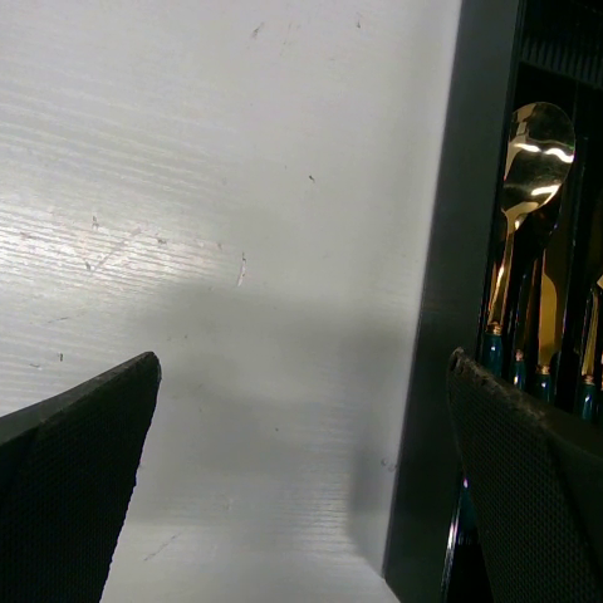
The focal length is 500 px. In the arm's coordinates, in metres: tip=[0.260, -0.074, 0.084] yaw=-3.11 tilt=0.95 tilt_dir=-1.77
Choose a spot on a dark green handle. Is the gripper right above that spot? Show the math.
Dark green handle: at (587, 390)
Where the gripper would land: (255, 348)
Error right in the picture ≈ 0.170 m
Error up in the picture ≈ -0.022 m
Picture right, in the arm's axes = (cos(yaw), sin(yaw)) = (cos(-3.11), sin(-3.11)) = (-1.000, -0.032)
Picture up, in the arm's axes = (-sin(yaw), cos(yaw)) = (0.032, -1.000)
Move = error right * picture right + error up * picture up = 0.170 * (-1.000, -0.032) + (-0.022) * (0.032, -1.000) = (-0.171, 0.017) m
New position = tip + move = (0.260, -0.074) + (-0.171, 0.017) = (0.089, -0.057) m
Length of the move = sqrt((-0.171)^2 + 0.017^2) = 0.172 m
Lined up (within 0.02 m)? 0.172 >= 0.02, so no
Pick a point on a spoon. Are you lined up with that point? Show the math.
Spoon: at (539, 160)
Where the gripper would land: (255, 348)
Error right in the picture ≈ 0.110 m
Error up in the picture ≈ 0.081 m
Picture right, in the arm's axes = (cos(yaw), sin(yaw)) = (cos(-3.11), sin(-3.11)) = (-1.000, -0.032)
Picture up, in the arm's axes = (-sin(yaw), cos(yaw)) = (0.032, -1.000)
Move = error right * picture right + error up * picture up = 0.110 * (-1.000, -0.032) + 0.081 * (0.032, -1.000) = (-0.107, -0.085) m
New position = tip + move = (0.260, -0.074) + (-0.107, -0.085) = (0.153, -0.159) m
Length of the move = sqrt((-0.107)^2 + (-0.085)^2) = 0.137 m
Lined up (within 0.02 m)? 0.137 >= 0.02, so no
